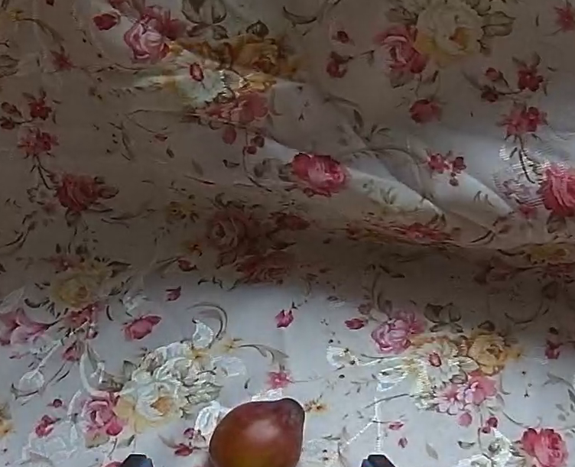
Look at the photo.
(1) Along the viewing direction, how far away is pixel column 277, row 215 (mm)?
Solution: 292
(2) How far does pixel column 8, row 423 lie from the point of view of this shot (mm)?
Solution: 242
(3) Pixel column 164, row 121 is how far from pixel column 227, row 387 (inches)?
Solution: 4.8
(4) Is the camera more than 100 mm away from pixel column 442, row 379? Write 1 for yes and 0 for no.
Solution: 1
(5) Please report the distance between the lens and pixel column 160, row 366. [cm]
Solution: 25.8
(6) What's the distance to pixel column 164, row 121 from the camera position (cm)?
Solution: 23.9
